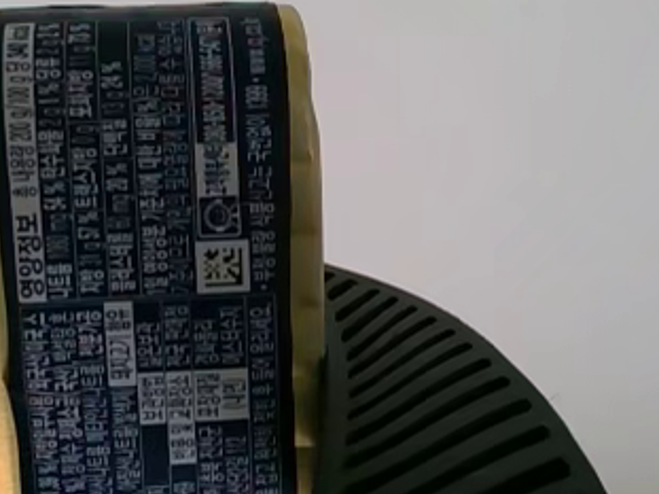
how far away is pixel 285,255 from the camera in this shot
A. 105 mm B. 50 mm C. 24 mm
A
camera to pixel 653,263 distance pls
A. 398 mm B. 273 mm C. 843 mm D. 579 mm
C
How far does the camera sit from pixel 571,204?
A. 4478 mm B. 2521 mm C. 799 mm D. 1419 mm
C
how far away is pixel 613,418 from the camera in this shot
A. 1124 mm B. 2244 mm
A
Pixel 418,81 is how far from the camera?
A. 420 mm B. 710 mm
B
